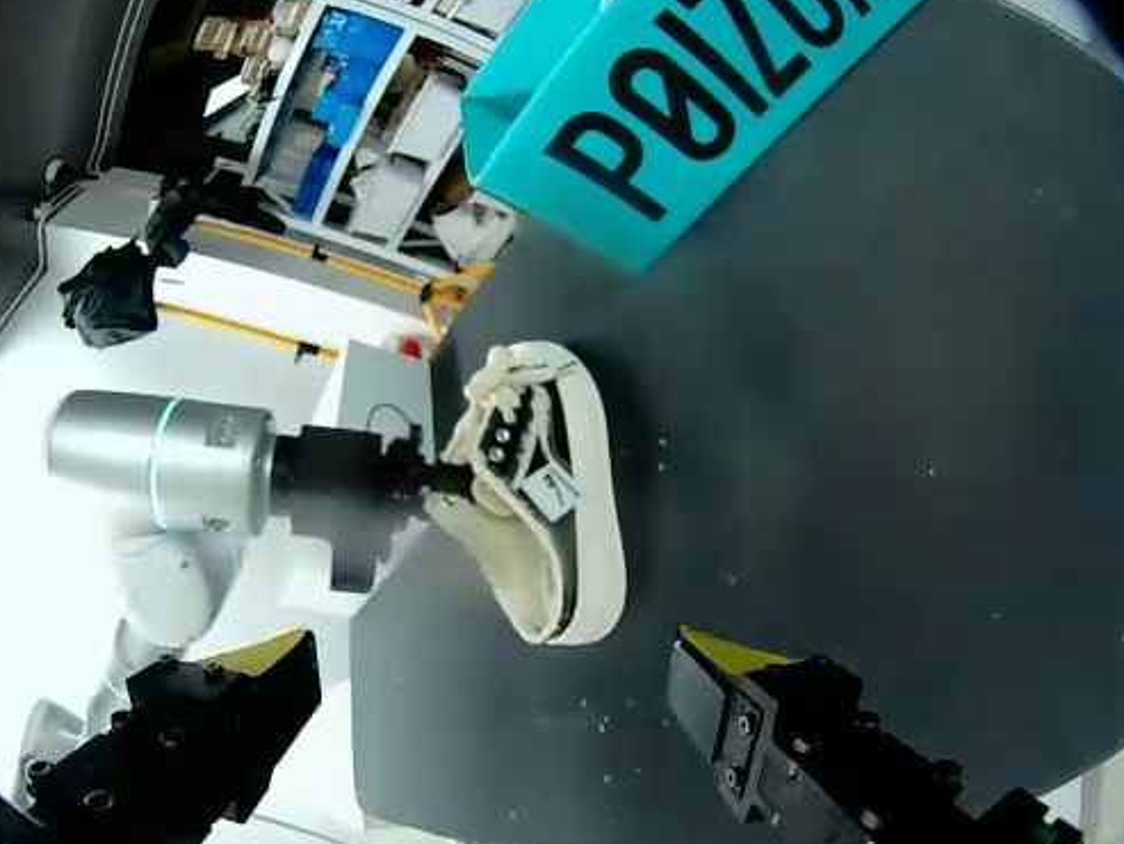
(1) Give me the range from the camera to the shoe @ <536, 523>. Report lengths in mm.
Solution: That's 304 millimetres.
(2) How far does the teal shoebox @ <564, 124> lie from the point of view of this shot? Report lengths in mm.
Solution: The camera is 245 millimetres from the teal shoebox @ <564, 124>.
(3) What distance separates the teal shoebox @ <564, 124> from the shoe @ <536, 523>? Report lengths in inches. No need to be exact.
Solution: I'd say 10 inches.
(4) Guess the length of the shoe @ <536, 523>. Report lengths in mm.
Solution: close to 211 millimetres
